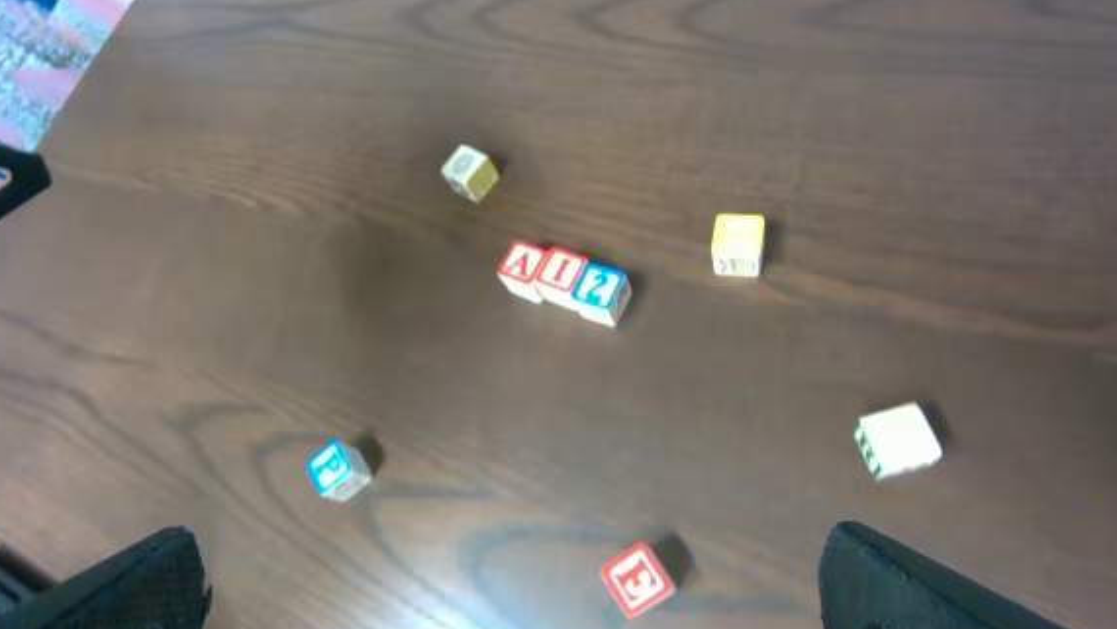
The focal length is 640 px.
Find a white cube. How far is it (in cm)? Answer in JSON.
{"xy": [896, 441], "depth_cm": 33.9}
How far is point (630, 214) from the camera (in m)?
0.482
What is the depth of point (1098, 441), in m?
0.332
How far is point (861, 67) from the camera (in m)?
0.461
